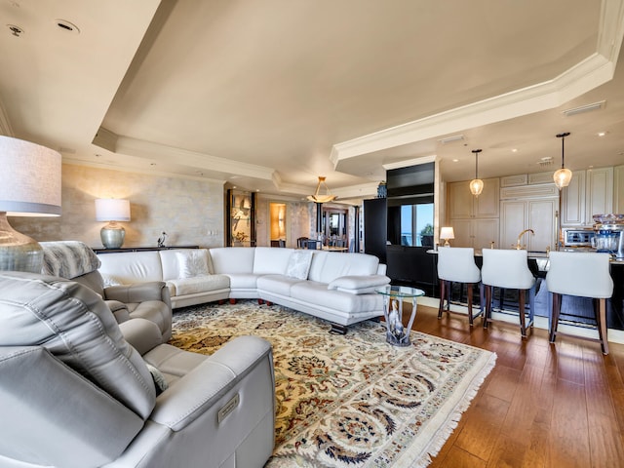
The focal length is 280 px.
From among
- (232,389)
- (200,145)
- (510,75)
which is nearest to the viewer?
(232,389)

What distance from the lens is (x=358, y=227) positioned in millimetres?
11406

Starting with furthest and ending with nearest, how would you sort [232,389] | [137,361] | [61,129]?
[61,129] > [232,389] > [137,361]

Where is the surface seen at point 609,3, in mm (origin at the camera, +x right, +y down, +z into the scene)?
(1896, -1468, 1779)

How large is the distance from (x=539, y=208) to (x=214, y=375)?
753 centimetres

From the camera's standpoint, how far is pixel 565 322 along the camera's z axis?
3.16m

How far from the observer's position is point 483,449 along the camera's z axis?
57.0 inches

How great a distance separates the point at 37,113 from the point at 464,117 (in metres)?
4.83

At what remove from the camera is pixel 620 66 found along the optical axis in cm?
220

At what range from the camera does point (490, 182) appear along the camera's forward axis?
677 centimetres

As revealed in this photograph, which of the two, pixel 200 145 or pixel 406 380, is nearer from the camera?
pixel 406 380

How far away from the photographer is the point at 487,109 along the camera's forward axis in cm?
324

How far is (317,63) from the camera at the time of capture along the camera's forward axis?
8.20ft

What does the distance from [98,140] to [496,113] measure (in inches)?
208

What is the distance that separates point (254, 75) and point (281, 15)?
2.67ft

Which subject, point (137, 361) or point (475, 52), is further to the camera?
point (475, 52)

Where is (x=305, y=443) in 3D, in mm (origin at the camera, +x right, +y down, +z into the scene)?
(-33, 1099, 1470)

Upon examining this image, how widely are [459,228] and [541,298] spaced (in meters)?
3.85

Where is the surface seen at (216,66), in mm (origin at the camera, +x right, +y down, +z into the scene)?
(-865, -1521, 2543)

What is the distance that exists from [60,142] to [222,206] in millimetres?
3224

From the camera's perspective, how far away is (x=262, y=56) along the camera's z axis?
2385 mm

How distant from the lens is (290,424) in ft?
5.28

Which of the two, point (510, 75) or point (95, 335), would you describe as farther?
point (510, 75)
